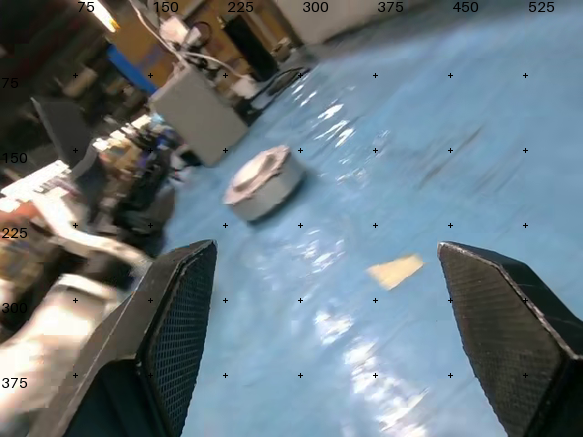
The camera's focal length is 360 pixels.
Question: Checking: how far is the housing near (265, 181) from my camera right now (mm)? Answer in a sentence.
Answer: In camera coordinates, the housing near (265, 181) has a depth of 360 millimeters.

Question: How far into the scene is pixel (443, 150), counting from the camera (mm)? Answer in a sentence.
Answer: Along the camera's viewing axis, pixel (443, 150) is 264 millimeters out.

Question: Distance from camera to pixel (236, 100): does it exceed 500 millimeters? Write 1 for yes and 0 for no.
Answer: 1

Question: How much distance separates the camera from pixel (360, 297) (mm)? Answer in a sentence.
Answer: By my estimate, pixel (360, 297) is 217 millimeters from the camera.

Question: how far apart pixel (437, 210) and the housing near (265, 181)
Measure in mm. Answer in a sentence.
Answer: Measured in 3D, the distance from pixel (437, 210) to the housing near (265, 181) is 181 millimeters.

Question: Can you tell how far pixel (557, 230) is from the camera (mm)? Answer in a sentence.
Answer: The camera sees pixel (557, 230) at a depth of 164 millimeters.

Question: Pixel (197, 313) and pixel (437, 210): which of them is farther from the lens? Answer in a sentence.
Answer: Of pixel (197, 313) and pixel (437, 210), the more distant from the viewpoint is pixel (437, 210).

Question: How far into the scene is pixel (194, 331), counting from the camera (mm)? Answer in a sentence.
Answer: The depth of pixel (194, 331) is 80 millimeters.

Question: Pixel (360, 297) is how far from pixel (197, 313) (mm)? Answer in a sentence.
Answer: The distance of pixel (197, 313) from pixel (360, 297) is about 151 millimeters.

